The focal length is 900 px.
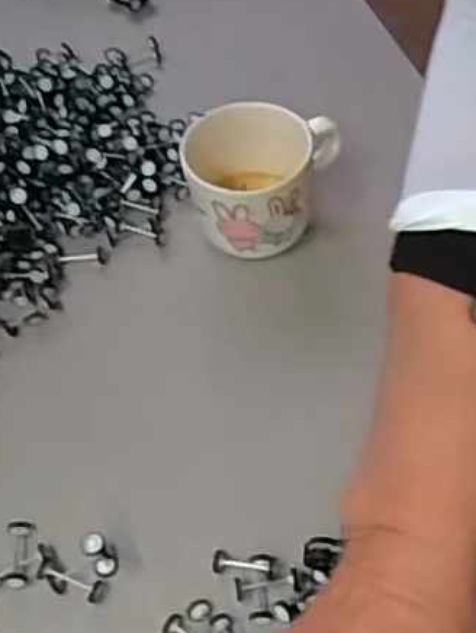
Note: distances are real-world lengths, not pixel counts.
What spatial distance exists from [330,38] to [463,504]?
1.470ft

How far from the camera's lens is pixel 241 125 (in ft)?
1.744

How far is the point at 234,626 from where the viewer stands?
414mm

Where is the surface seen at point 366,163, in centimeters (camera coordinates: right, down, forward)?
(8.3, -9.8, 56.9)

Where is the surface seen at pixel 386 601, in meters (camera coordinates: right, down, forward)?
(0.048, 0.091, 0.288)

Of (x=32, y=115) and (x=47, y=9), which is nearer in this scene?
(x=32, y=115)

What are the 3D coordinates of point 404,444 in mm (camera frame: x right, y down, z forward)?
(57, 44, 305)

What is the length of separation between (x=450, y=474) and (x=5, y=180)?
0.348m

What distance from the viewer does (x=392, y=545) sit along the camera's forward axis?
30.0 cm

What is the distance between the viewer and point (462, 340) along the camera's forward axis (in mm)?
300

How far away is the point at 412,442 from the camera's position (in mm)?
304

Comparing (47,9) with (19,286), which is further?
(47,9)

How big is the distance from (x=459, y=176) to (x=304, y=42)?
392mm

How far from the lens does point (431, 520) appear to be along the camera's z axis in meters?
0.299

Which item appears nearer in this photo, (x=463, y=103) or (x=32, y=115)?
(x=463, y=103)

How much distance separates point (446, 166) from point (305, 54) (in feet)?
1.263

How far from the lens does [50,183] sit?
56.2 cm

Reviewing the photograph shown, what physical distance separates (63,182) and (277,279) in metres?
0.144

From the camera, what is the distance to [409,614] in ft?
0.929

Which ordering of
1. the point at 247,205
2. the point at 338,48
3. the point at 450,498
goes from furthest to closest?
the point at 338,48, the point at 247,205, the point at 450,498

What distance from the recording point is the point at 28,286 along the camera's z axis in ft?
1.748

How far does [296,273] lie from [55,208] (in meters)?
0.151

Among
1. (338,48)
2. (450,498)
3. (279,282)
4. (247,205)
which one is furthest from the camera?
(338,48)
